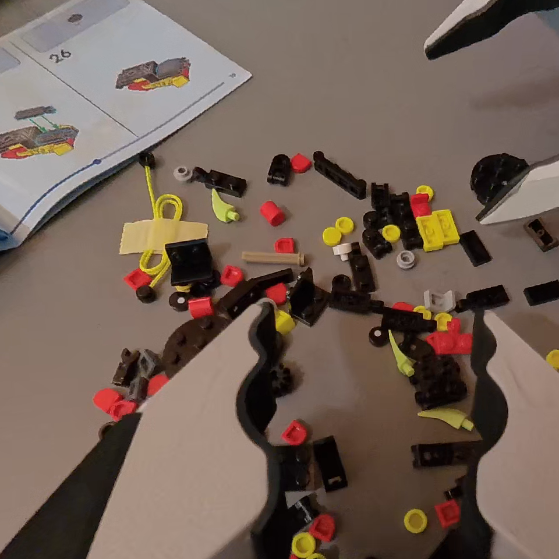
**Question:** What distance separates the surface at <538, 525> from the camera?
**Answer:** It's 59 millimeters away.

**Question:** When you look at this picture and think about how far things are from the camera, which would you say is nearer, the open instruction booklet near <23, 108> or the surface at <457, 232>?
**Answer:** I'd say the surface at <457, 232>.

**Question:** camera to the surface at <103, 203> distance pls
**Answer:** 231 millimeters, roughly.

